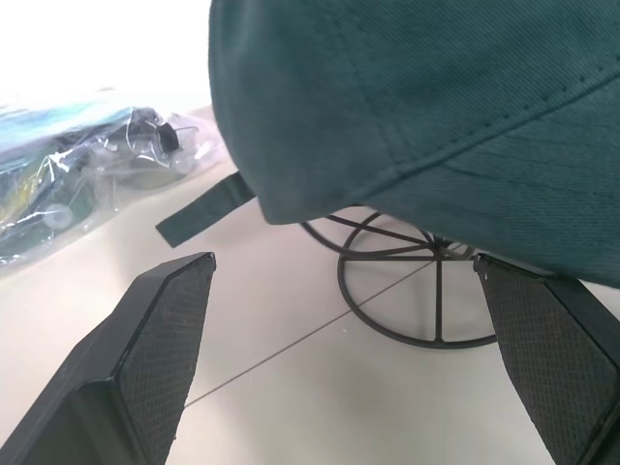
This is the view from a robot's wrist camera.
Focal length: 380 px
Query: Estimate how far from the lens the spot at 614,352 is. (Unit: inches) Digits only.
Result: 2.3
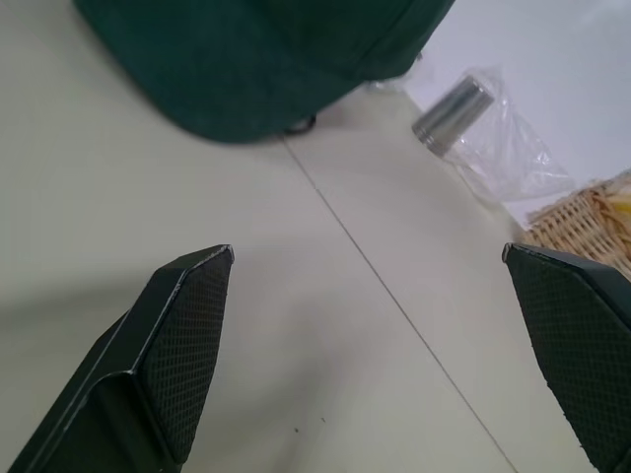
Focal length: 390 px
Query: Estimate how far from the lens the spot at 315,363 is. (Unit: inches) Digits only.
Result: 6.9
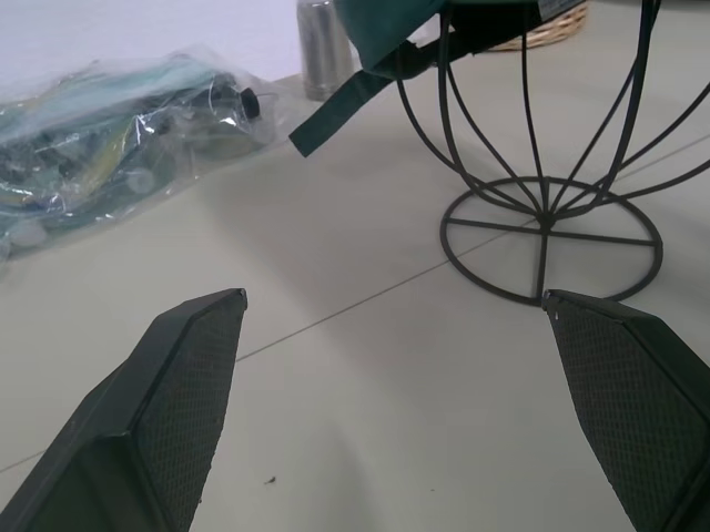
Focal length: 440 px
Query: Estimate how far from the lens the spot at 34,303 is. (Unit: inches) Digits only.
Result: 11.0
